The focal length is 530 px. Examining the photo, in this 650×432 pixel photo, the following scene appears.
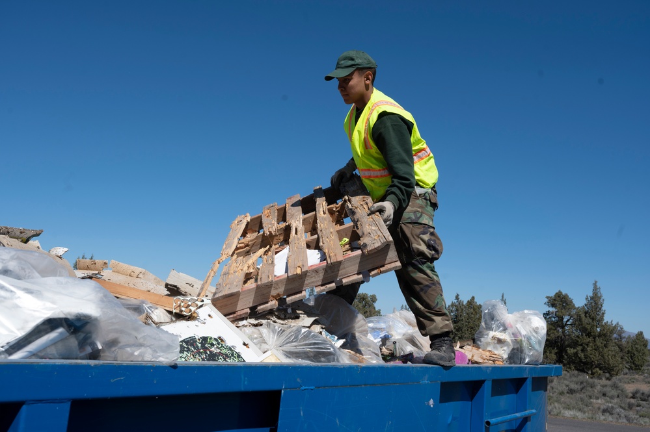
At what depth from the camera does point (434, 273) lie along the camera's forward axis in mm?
2963

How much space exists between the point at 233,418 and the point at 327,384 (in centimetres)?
39

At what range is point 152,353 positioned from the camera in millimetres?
1550

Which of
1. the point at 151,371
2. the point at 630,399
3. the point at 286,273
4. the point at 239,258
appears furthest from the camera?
the point at 630,399

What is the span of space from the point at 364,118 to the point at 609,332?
23.4 m

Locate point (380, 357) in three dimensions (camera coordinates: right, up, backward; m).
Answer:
(0.32, -0.82, -3.05)

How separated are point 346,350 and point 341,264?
1.59 feet

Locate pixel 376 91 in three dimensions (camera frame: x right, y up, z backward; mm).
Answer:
(321, 777, -3312)

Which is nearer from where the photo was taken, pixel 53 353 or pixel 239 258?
pixel 53 353

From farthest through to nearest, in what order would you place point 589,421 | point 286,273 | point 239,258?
point 589,421, point 239,258, point 286,273

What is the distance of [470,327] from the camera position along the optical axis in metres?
18.7

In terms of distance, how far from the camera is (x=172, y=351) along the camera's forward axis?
5.15ft

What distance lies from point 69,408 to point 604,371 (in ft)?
86.7

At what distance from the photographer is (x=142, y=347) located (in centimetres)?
157

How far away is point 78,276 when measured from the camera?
2688 mm

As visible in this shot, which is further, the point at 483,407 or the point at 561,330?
the point at 561,330

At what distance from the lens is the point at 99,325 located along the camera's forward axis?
4.80ft

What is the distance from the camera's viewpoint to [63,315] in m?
1.37

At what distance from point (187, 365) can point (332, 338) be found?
1577 mm

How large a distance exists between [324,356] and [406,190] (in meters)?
1.03

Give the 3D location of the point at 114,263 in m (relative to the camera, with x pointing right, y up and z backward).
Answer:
(-1.26, -0.28, -3.16)

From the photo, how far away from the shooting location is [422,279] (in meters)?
2.91

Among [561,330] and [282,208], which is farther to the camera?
[561,330]
